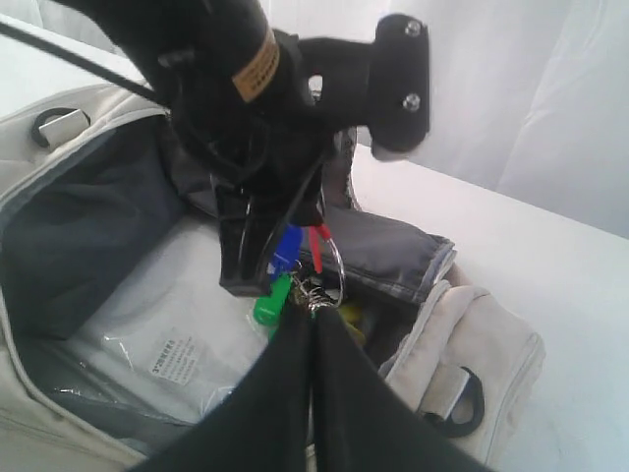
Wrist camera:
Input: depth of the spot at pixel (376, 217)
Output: Roughly 20.4 in
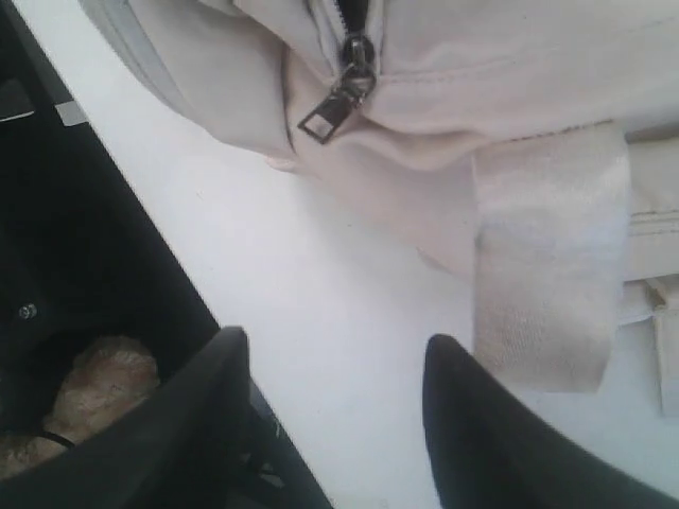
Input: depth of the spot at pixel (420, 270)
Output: Roughly 10.7 in
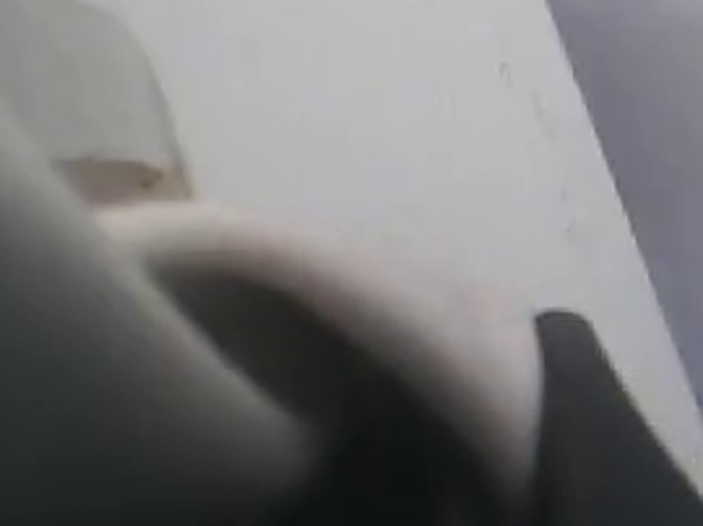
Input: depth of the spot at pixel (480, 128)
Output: Roughly 18.4 in
